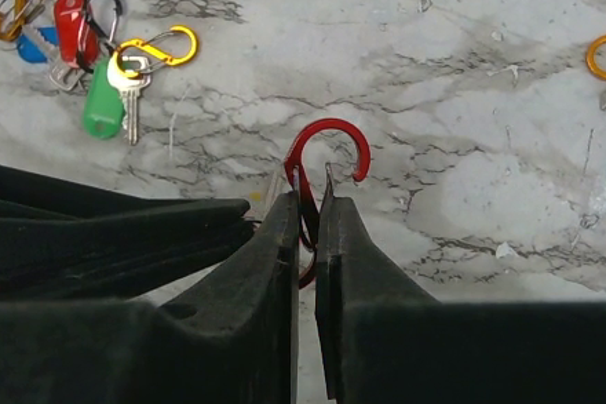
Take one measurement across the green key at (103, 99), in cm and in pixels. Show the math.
True span ≈ 2.1 cm
Opposite edges: (88, 96), (123, 103)
Span in the image = √((123 - 88)² + (103 - 96)²) = 36 px
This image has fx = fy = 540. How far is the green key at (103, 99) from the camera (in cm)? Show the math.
Distance = focal length · true span / span in the image = 540 · 2.1 / 36 = 31.5 cm
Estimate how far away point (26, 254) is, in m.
0.103
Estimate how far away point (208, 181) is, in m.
0.306
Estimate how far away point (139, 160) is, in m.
0.317
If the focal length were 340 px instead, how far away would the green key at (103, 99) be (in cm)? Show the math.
Distance = focal length · true span / span in the image = 340 · 2.1 / 36 = 19.8 cm
